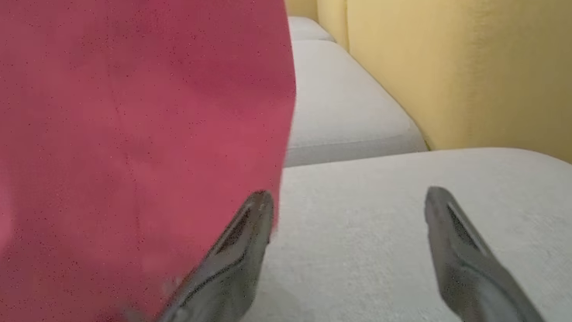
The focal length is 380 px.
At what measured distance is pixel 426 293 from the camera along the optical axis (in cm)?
24.5

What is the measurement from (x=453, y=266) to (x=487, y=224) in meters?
0.267

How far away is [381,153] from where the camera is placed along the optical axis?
639mm

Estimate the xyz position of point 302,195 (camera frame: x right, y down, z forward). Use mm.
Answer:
(17, 34, 384)

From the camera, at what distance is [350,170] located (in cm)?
43.5

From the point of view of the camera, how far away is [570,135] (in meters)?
0.556

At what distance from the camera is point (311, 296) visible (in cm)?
25.6

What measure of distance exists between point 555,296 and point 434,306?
0.084 metres

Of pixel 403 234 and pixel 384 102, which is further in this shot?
pixel 384 102

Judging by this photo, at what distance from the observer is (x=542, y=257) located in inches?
10.35

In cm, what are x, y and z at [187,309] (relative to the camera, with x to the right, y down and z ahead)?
(-1.8, 2.7, 7.2)

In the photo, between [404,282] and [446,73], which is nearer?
[404,282]

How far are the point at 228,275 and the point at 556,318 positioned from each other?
23.8 cm

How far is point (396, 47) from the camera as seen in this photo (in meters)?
0.840

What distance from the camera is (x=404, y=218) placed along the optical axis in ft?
1.069

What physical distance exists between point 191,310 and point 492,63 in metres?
0.575

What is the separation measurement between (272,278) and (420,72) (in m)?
0.560

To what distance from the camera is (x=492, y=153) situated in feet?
1.510

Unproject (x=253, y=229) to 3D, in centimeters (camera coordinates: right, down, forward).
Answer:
(-0.8, 1.6, 9.4)

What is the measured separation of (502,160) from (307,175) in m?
0.239

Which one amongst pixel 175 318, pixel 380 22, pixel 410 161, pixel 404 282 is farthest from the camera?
pixel 380 22

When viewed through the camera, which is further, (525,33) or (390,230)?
(525,33)

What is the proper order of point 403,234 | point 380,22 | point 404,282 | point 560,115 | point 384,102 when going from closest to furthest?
point 404,282 → point 403,234 → point 560,115 → point 384,102 → point 380,22
